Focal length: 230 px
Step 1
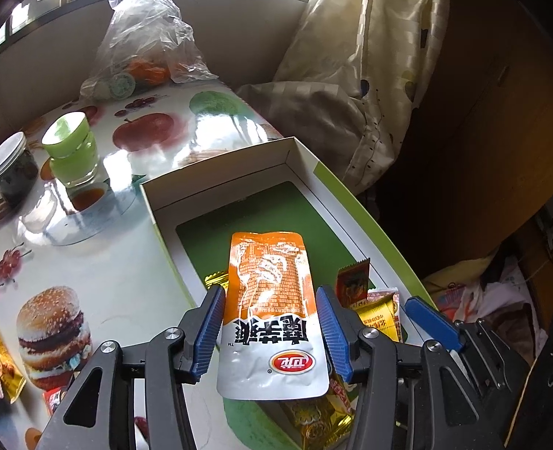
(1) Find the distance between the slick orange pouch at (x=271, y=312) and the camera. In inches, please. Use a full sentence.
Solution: Seen from the camera, the slick orange pouch at (x=271, y=312) lies at a depth of 4.7 inches.
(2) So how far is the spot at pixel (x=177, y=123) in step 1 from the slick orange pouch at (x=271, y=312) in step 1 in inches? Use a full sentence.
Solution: The segment joining the spot at pixel (x=177, y=123) in step 1 and the slick orange pouch at (x=271, y=312) in step 1 has a length of 9.7 inches.
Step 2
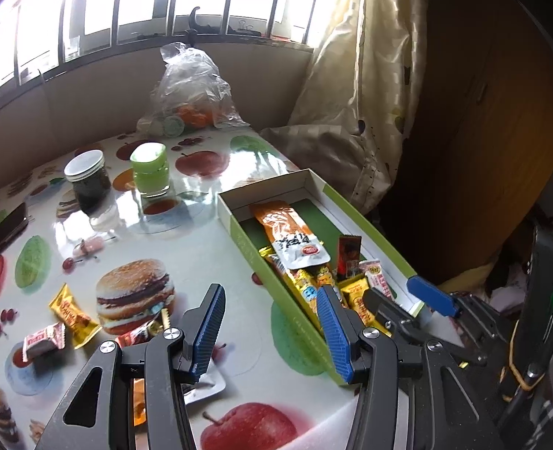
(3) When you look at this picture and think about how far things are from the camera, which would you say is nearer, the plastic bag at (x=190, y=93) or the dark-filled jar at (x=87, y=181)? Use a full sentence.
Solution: Out of the plastic bag at (x=190, y=93) and the dark-filled jar at (x=87, y=181), closest to the camera is the dark-filled jar.
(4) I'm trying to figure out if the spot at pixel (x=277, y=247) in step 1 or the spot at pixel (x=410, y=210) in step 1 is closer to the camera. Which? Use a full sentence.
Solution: Of the spot at pixel (x=277, y=247) in step 1 and the spot at pixel (x=410, y=210) in step 1, the camera is closer to the spot at pixel (x=277, y=247) in step 1.
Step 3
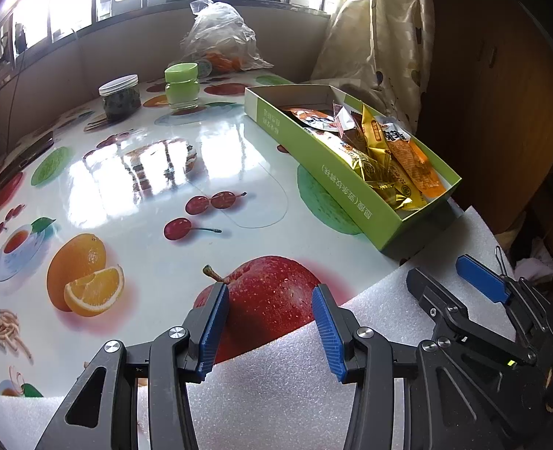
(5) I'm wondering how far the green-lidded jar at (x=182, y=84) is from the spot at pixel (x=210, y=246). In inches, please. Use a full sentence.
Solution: From the spot at pixel (x=210, y=246) to the green-lidded jar at (x=182, y=84) it is 10.5 inches.
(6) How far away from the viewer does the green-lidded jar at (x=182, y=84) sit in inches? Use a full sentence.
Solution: The camera is separated from the green-lidded jar at (x=182, y=84) by 10.4 inches.
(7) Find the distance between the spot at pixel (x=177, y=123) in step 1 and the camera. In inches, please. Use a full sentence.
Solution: Seen from the camera, the spot at pixel (x=177, y=123) in step 1 lies at a depth of 9.5 inches.
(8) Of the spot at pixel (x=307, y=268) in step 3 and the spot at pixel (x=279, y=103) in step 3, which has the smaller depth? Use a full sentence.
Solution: Depth-wise, of the spot at pixel (x=307, y=268) in step 3 and the spot at pixel (x=279, y=103) in step 3, the nearer is the spot at pixel (x=307, y=268) in step 3.
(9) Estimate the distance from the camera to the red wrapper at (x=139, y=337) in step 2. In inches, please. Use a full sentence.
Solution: Looking through the camera, the red wrapper at (x=139, y=337) in step 2 is about 5.6 inches away.
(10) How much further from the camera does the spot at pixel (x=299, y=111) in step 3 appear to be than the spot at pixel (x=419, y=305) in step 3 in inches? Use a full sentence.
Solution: How much farther the spot at pixel (x=299, y=111) in step 3 is than the spot at pixel (x=419, y=305) in step 3 from the camera: 5.2 inches.
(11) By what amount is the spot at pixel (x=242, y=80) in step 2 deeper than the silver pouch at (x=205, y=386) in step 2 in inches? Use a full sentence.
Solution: The spot at pixel (x=242, y=80) in step 2 sits deeper in the scene than the silver pouch at (x=205, y=386) in step 2, by 15.3 inches.
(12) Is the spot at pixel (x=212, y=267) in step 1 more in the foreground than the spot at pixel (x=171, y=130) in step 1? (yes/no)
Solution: yes
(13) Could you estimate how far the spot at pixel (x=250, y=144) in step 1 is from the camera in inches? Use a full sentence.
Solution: The spot at pixel (x=250, y=144) in step 1 lies at roughly 9.7 inches from the camera.
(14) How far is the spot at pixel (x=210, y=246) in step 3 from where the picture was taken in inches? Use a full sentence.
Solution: The spot at pixel (x=210, y=246) in step 3 sits 5.7 inches from the camera.
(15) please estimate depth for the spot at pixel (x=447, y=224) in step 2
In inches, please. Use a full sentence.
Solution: The distance from the camera to the spot at pixel (x=447, y=224) in step 2 is 27.4 inches.
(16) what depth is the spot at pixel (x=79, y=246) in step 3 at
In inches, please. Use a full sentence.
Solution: Judging by eye, the spot at pixel (x=79, y=246) in step 3 is 5.0 inches from the camera.
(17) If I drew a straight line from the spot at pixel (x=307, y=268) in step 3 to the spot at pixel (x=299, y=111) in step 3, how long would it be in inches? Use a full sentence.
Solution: The segment joining the spot at pixel (x=307, y=268) in step 3 and the spot at pixel (x=299, y=111) in step 3 has a length of 7.9 inches.
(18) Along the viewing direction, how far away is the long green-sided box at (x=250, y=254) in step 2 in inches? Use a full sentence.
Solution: From where the picture was taken, the long green-sided box at (x=250, y=254) in step 2 is about 8.9 inches away.
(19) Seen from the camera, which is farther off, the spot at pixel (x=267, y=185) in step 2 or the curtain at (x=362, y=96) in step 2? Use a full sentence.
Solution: Of the spot at pixel (x=267, y=185) in step 2 and the curtain at (x=362, y=96) in step 2, the more remote from the camera is the curtain at (x=362, y=96) in step 2.
